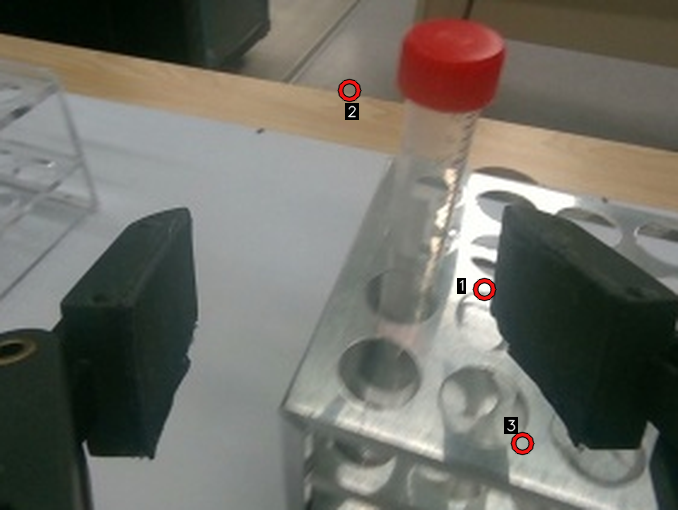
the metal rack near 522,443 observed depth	11.0 centimetres
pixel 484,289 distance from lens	13.9 centimetres
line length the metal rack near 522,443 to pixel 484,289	4.1 centimetres
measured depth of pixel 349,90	181.1 centimetres
